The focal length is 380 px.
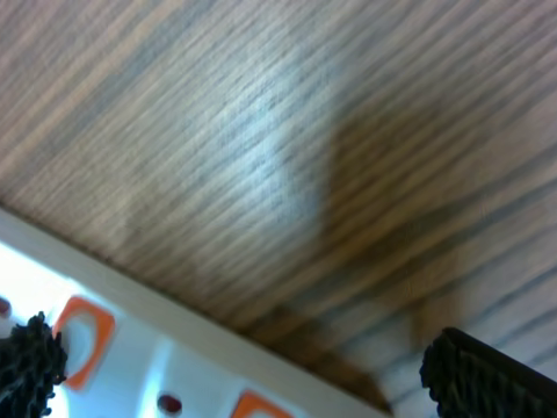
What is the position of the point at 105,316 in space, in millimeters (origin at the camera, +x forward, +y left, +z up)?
(97, 46, -29)

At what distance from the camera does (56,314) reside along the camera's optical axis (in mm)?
97

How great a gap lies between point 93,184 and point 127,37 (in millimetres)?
45

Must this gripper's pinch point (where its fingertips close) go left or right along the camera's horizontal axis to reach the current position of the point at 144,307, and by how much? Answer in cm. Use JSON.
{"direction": "left", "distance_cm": 3.2}

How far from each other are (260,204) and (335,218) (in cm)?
2.1

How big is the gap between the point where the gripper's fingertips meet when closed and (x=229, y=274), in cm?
2.4

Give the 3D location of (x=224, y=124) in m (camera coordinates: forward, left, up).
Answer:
(0.105, 0.015, 0.024)

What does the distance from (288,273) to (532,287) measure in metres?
0.063

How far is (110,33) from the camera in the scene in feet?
0.346

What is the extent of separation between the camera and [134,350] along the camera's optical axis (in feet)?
0.314

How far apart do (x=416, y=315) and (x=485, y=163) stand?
4.4 centimetres

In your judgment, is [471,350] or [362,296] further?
[362,296]

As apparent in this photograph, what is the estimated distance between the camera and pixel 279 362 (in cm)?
11.0

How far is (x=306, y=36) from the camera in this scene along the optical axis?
98 millimetres

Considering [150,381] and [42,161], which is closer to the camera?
[150,381]

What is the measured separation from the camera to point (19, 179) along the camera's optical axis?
0.384 feet

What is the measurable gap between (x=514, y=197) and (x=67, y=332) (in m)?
0.120

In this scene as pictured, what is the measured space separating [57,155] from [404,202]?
0.105 metres

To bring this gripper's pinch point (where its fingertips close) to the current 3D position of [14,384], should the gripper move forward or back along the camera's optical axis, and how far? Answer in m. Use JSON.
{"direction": "back", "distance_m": 0.023}

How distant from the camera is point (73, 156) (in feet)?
0.371

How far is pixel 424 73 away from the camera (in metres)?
0.096

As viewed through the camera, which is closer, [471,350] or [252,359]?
[471,350]

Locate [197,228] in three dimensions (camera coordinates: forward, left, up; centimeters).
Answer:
(11.1, 2.4, -0.6)

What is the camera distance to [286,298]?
0.110 metres

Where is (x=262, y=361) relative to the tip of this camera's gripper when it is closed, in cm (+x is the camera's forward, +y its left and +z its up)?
(1.2, -0.2, -0.9)
